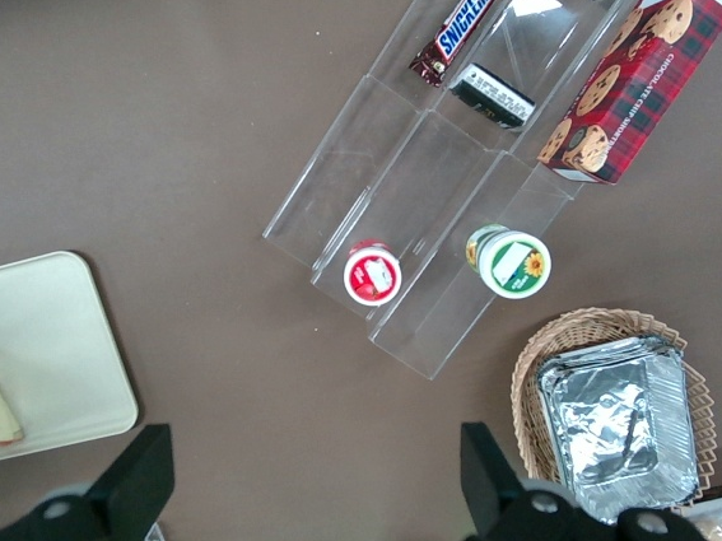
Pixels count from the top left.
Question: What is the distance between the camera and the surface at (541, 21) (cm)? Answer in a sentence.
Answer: The range from the camera to the surface at (541, 21) is 55.1 centimeters.

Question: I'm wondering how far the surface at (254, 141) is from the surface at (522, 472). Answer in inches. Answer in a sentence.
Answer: The surface at (254, 141) lies at a distance from the surface at (522, 472) of about 22.3 inches.

